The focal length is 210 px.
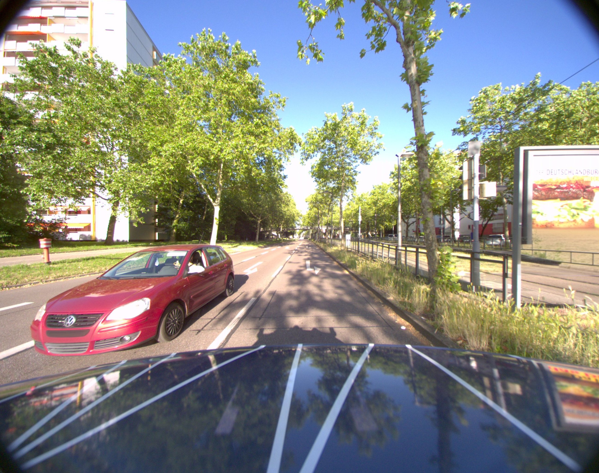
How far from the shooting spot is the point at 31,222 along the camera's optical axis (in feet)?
47.9

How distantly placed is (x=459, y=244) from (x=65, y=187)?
31.2 m

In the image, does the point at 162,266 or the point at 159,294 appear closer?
the point at 159,294

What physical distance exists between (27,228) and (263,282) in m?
18.7

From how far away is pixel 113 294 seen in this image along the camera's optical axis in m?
3.19

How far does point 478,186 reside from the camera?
5.44 m

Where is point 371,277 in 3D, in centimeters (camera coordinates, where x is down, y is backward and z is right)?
(137, -742, 249)

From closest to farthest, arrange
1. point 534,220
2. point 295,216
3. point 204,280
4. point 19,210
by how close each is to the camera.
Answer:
point 534,220 → point 204,280 → point 19,210 → point 295,216

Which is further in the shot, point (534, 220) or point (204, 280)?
point (204, 280)

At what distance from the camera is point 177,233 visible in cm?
3455

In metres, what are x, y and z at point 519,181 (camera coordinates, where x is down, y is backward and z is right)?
(-0.87, -3.22, 3.35)

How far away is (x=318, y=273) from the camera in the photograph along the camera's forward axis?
30.8 feet

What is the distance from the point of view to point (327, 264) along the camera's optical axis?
12222 millimetres

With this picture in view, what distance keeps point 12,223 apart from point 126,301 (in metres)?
19.5

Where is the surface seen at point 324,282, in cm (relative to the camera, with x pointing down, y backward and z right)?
(157, -762, 85)

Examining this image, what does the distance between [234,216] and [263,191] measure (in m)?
20.9

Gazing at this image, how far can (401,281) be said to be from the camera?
21.2ft

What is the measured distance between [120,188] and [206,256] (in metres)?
17.2

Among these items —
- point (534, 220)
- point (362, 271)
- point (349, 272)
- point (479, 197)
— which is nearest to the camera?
point (534, 220)

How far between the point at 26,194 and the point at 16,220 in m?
2.84

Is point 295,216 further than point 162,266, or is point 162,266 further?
point 295,216

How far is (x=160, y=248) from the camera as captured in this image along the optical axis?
2036cm

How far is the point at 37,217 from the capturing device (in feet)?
48.2
